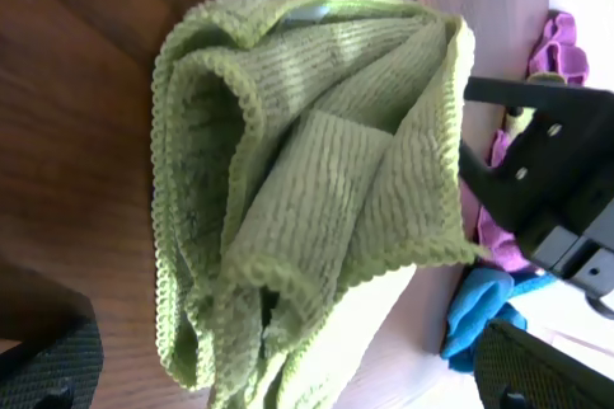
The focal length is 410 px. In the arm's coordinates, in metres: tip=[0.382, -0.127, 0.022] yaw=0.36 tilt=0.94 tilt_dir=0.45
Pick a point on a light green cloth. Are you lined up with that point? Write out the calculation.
Light green cloth: at (309, 81)
Where the gripper would land, going straight down: (190, 292)
Error right in the picture ~ 0.024 m
Error up in the picture ~ 0.055 m
Picture right, in the arm's axes = (cos(yaw), sin(yaw)) = (cos(0.36), sin(0.36)) = (0.936, 0.352)
Picture up, in the arm's axes = (-sin(yaw), cos(yaw)) = (-0.352, 0.936)
Move = error right * picture right + error up * picture up = 0.024 * (0.936, 0.352) + 0.055 * (-0.352, 0.936) = (0.003, 0.060) m
Goal = tip + move = (0.382, -0.127) + (0.003, 0.060) = (0.385, -0.067) m
Distance to move = sqrt(0.003**2 + 0.060**2) = 0.060 m
Lined up (within 0.02 m)? 0.060 >= 0.02, so no
